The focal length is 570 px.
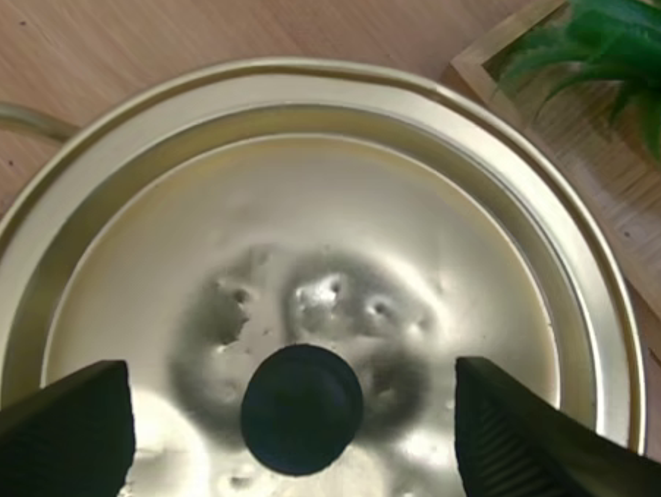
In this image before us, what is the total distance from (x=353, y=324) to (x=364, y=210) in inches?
1.15

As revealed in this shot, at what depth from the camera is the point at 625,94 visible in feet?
0.668

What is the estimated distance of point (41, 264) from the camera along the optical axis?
142 mm

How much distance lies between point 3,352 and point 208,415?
5.2cm

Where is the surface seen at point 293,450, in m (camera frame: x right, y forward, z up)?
(-0.007, 0.113, -0.040)

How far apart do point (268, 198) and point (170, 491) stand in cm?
7.5

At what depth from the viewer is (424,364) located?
0.459ft

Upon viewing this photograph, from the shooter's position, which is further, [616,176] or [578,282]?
[616,176]

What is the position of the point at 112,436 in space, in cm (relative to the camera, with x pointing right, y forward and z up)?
(-4.0, 10.8, -3.5)

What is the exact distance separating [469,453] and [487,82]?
137mm

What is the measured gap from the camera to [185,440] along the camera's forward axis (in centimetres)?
13.8

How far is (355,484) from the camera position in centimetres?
13.6

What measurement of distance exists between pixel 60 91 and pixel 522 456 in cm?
21.2

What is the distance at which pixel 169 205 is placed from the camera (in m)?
0.147

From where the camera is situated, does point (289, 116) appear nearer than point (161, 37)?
Yes

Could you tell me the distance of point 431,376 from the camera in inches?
5.50

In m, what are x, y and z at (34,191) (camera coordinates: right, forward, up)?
(-0.072, 0.141, 0.014)

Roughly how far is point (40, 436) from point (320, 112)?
0.096 m

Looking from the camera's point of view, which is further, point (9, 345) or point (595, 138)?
point (595, 138)

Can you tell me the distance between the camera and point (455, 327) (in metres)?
0.142

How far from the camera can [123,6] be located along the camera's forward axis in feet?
0.734
